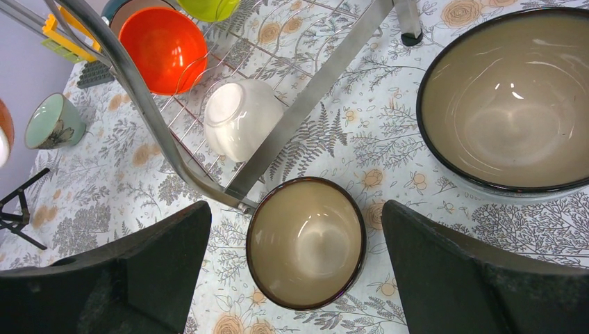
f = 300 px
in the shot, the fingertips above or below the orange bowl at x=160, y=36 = below
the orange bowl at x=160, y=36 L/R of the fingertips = left
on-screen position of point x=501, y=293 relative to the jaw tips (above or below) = below
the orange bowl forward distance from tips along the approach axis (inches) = 12.7
